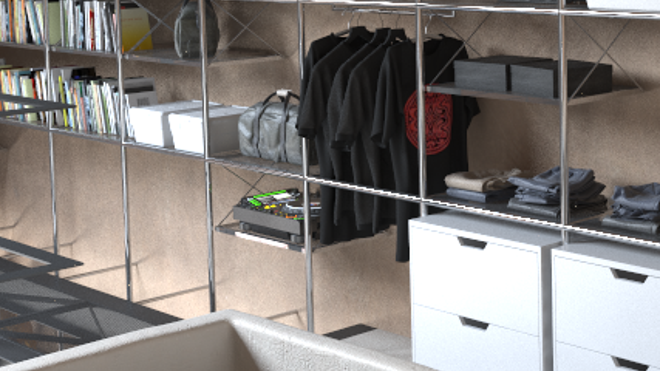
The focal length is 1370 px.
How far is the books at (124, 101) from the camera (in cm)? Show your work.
Opposite edges: (129, 78), (129, 137)
Physical size ~ 23.4 cm
Size in pixels = 137 - 78 = 59 px
Distance from the camera = focal length * physical size / size in pixels = 1370 * 23.4 / 59 = 543.4 cm
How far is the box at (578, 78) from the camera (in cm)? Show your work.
Opposite edges: (509, 78), (612, 78)
Physical size ~ 28.9 cm
Size in pixels = 612 - 509 = 103 px
Distance from the camera = focal length * physical size / size in pixels = 1370 * 28.9 / 103 = 384.4 cm
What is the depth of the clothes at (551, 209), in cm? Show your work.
Opposite edges: (506, 204), (607, 204)
Physical size ~ 28.6 cm
Size in pixels = 607 - 506 = 101 px
Distance from the camera = focal length * physical size / size in pixels = 1370 * 28.6 / 101 = 387.9 cm
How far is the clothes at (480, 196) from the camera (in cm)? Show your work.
Opposite edges: (446, 195), (514, 192)
Physical size ~ 20.5 cm
Size in pixels = sqrt((514 - 446)**2 + (195 - 192)**2) = 68 px
Distance from the camera = focal length * physical size / size in pixels = 1370 * 20.5 / 68 = 413.0 cm
